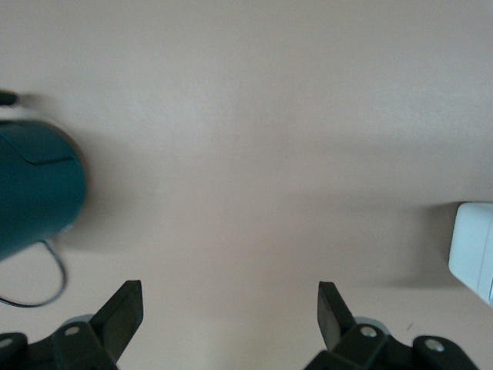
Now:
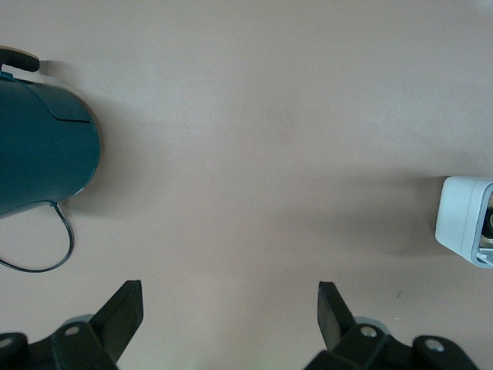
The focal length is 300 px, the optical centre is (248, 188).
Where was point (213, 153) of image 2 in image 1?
[205, 184]
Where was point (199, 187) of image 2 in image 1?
[191, 220]
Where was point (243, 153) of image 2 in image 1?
[237, 183]
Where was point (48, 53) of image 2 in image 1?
[25, 84]
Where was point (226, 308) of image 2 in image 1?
[226, 341]
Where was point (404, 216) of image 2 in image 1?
[413, 245]
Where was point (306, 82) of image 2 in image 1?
[302, 106]
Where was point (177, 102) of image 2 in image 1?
[164, 131]
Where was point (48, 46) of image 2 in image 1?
[26, 78]
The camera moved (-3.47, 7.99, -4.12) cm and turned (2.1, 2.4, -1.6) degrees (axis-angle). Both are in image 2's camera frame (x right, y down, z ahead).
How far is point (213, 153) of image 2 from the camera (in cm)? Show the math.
Match in image 1: (205, 184)
Lens distortion: small
Without the rotation = (205, 184) rotated by (-2.1, -2.4, 1.6) degrees = (192, 194)
Disparity in y = 194 − 153 = 41 px
Pixels from centre = 194 − 188 = 6 px
Depth = (focal length × move down − pixels from centre × move ahead) ÷ disparity = (300 × 7.99 − 6 × (-4.12)) ÷ 41 = (2397 − (-24.72)) ÷ 41 = 2421.72 ÷ 41 = 59.1 cm
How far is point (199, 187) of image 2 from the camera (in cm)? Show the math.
Match in image 1: (191, 220)
Lens distortion: small
Without the rotation = (191, 220) rotated by (-2.1, -2.4, 1.6) degrees = (177, 230)
Disparity in y = 230 − 187 = 43 px
Pixels from centre = 230 − 188 = 42 px
Depth = (focal length × move down − pixels from centre × move ahead) ÷ disparity = (300 × 7.99 − 42 × (-4.12)) ÷ 43 = (2397 − (-173.04)) ÷ 43 = 2570.04 ÷ 43 = 59.8 cm
